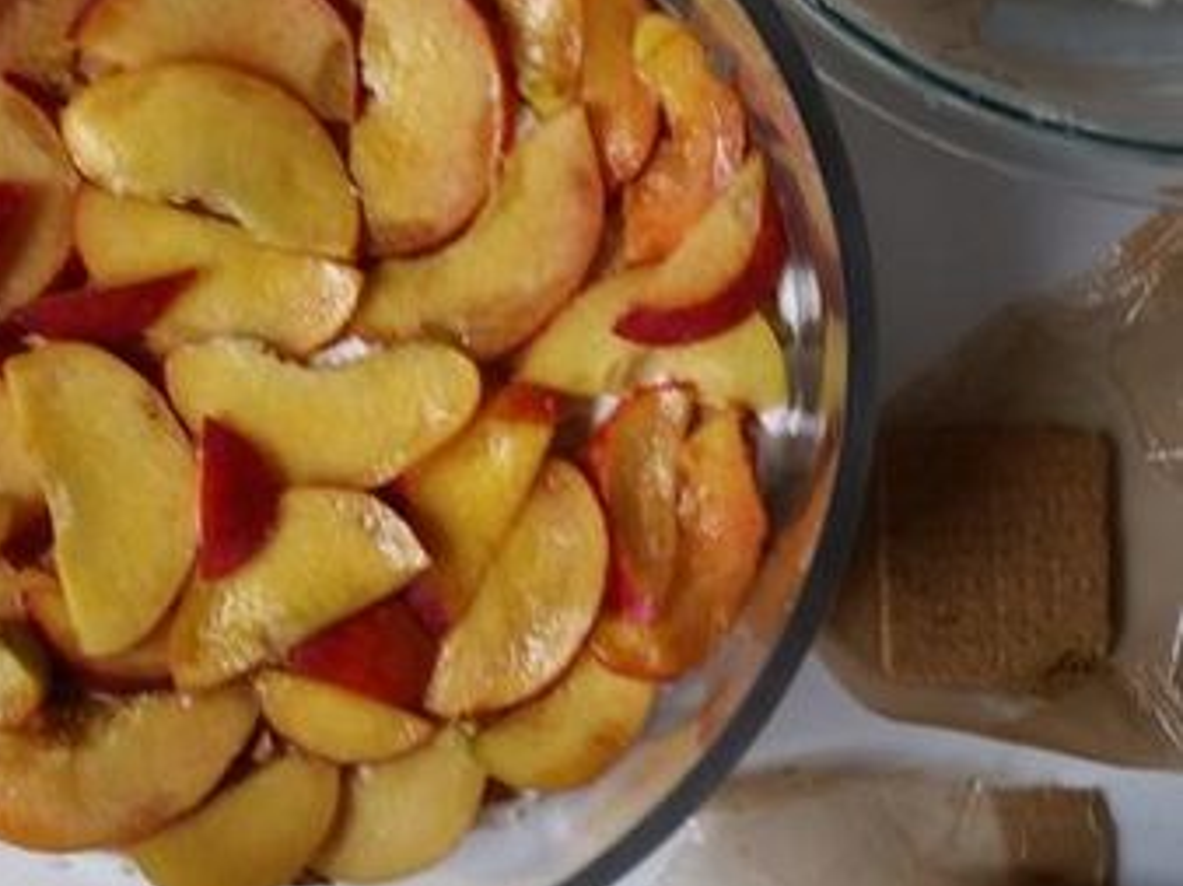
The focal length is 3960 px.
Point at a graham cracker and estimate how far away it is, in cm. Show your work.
Location: (995, 555)
Opposite edges: (981, 684), (1006, 425)
Span in pixels = √((1006 - 981)² + (684 - 425)²) = 260 px
True span ≈ 5.9 cm
Distance from the camera = focal length · true span / span in pixels = 3960 · 5.9 / 260 = 89.9 cm
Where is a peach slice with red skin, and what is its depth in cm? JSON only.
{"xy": [96, 768], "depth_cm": 83.2}
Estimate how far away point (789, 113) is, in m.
0.828
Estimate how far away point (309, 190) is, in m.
0.842
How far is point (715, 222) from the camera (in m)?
0.843
